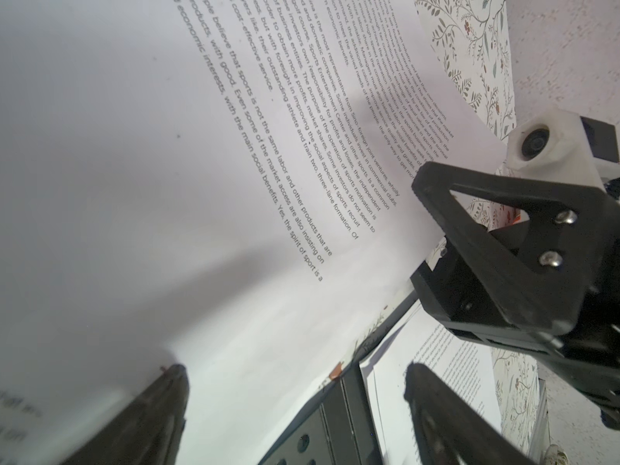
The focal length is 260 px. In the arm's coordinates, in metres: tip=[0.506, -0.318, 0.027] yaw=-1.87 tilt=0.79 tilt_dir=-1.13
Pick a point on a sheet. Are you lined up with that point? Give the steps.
Sheet: at (192, 149)
Spot straight below the gripper: (259, 352)
Offset right in the image ≈ -0.031 m
Offset up in the image ≈ 0.079 m
Image right, in the arm's axes = (cos(yaw), sin(yaw)) = (cos(-1.87), sin(-1.87)) = (-0.295, -0.956)
Image up, in the arm's axes = (-sin(yaw), cos(yaw)) = (0.956, -0.295)
Move = offset right · image right + offset up · image up = -0.031 · (-0.295, -0.956) + 0.079 · (0.956, -0.295) = (0.085, 0.006) m
Target = tip + move = (0.506, -0.318) + (0.085, 0.006) = (0.591, -0.312) m
Distance to move = √(0.085² + 0.006²) = 0.085 m
Lined up (within 0.02 m)? 0.085 ≥ 0.02, so no
